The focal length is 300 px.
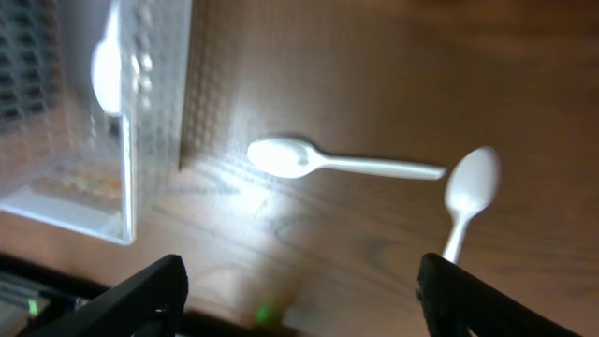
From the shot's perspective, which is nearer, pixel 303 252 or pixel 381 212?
pixel 381 212

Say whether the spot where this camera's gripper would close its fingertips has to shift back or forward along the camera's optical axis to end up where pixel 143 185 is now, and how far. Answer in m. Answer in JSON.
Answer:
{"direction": "forward", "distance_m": 0.131}

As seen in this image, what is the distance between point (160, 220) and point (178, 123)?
119mm

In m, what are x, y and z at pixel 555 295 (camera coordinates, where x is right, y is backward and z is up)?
(0.251, -0.293, -0.125)

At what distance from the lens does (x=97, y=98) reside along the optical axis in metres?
0.268

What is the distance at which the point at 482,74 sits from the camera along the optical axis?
0.222 metres

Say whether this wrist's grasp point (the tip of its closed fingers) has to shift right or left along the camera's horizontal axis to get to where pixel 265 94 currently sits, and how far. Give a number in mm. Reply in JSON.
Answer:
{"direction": "left", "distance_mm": 26}

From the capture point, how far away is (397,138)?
0.825 ft

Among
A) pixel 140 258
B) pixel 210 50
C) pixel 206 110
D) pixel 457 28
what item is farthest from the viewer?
pixel 140 258

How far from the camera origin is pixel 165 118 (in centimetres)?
24.4

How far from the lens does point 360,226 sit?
292 millimetres

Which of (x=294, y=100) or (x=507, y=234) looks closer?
(x=294, y=100)

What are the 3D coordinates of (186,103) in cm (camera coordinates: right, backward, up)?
(-9.7, -26.7, 5.6)

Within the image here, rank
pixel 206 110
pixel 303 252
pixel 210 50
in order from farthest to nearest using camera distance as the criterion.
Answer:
pixel 303 252, pixel 206 110, pixel 210 50

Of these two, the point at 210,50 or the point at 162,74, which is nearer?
the point at 162,74

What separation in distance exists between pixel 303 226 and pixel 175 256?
21.9 centimetres

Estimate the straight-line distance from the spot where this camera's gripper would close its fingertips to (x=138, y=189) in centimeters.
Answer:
16.6

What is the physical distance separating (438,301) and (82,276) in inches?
17.43

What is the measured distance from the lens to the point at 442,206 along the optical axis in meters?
0.271

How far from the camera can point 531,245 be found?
274 mm

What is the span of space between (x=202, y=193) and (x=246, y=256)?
0.277 feet

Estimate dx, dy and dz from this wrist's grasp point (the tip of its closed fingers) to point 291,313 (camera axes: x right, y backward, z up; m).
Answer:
(-0.006, -0.260, -0.136)

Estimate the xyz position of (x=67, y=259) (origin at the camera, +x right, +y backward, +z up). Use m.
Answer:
(-0.284, -0.373, -0.115)

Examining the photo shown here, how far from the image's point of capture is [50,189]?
23.8 centimetres

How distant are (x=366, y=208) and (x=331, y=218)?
0.035 metres

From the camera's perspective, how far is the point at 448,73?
0.740 feet

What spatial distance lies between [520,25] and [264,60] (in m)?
0.183
